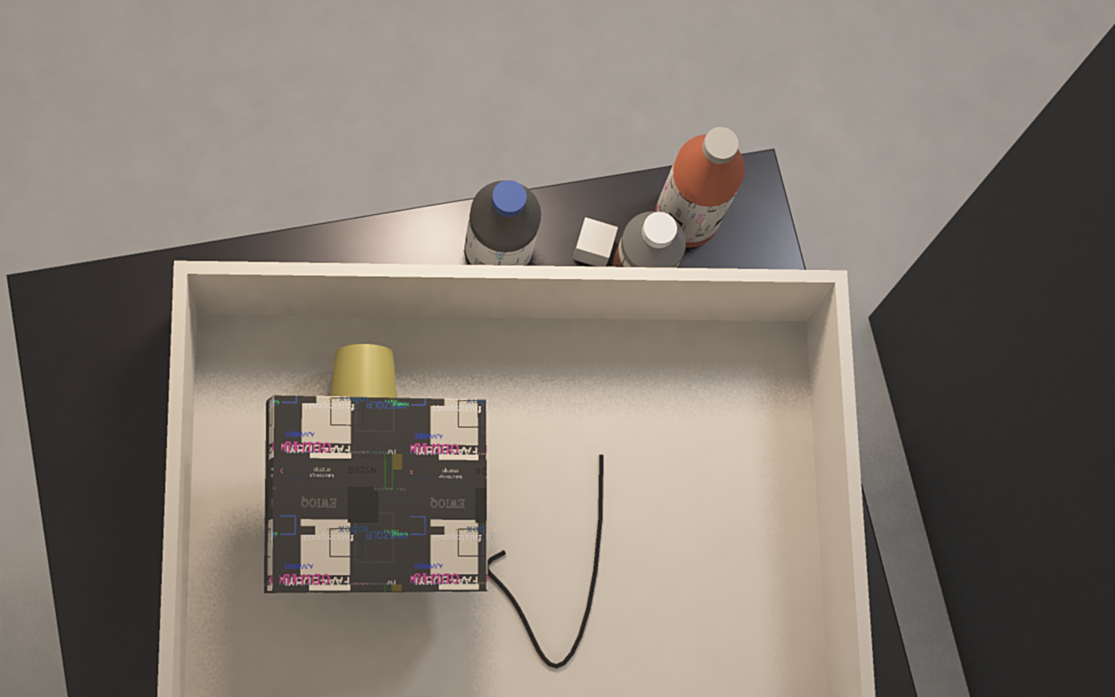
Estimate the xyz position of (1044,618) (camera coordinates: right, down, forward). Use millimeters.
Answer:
(563, 312, 2251)

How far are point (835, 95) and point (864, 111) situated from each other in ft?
0.153

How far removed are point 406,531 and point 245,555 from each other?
179 millimetres

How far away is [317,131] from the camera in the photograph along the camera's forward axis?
8.811 ft

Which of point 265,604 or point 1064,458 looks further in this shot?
point 1064,458

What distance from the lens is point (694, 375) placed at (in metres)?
1.840

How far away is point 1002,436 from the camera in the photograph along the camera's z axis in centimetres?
228.0

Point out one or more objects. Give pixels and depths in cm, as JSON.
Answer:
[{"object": "bottle", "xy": [651, 242], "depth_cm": 175.5}]

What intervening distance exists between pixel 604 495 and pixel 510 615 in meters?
0.142

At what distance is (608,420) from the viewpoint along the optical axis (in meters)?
1.819

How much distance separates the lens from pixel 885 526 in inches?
102.58

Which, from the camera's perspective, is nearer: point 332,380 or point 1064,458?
point 332,380

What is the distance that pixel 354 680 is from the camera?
5.662 feet

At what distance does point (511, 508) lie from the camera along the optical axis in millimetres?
1785

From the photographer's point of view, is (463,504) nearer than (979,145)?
Yes

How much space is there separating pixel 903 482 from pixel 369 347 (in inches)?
43.25

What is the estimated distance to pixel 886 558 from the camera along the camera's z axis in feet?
8.507

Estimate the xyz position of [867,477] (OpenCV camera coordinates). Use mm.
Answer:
(418, 173, 2623)
